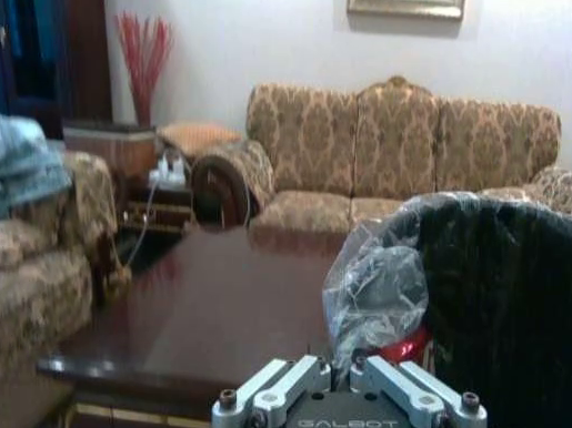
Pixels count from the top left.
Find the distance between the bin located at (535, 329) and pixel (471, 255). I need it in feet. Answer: 0.2 feet.
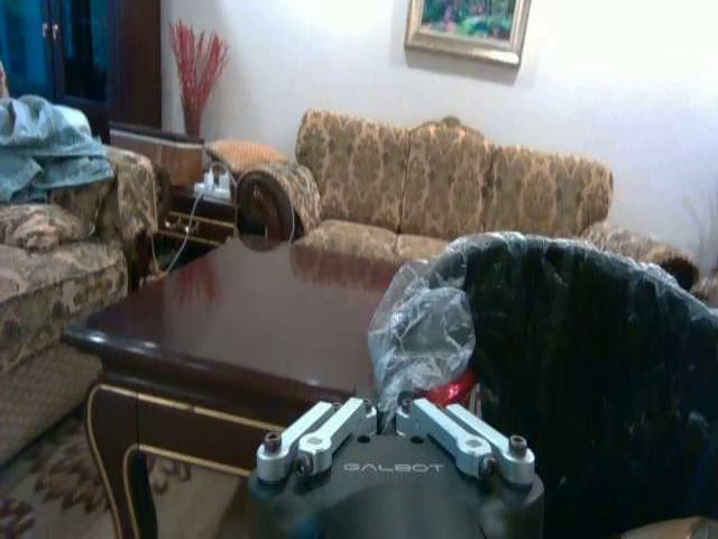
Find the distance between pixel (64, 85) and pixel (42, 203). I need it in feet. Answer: 5.3 feet.
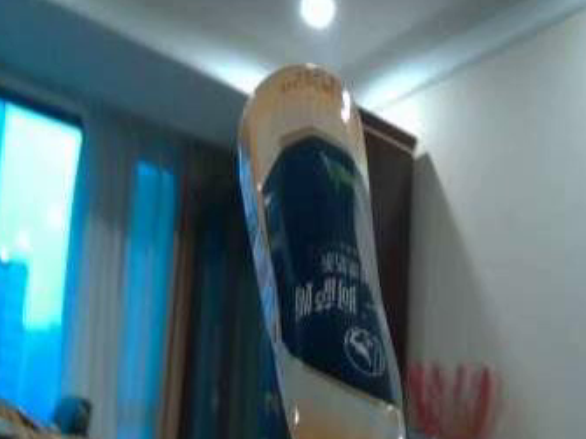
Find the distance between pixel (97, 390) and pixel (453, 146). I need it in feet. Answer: 7.8 feet.
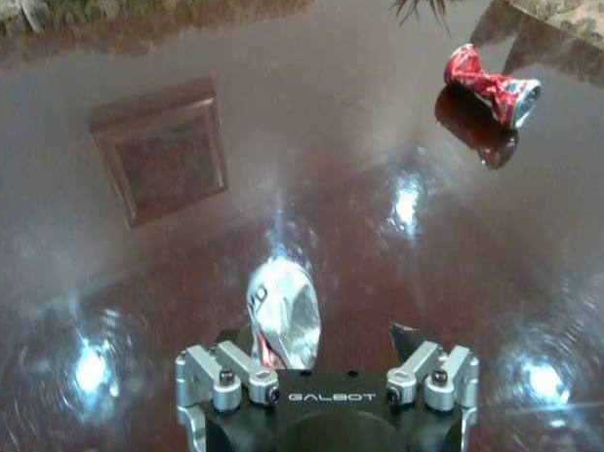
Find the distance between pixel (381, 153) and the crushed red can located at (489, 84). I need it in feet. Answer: 0.7 feet.
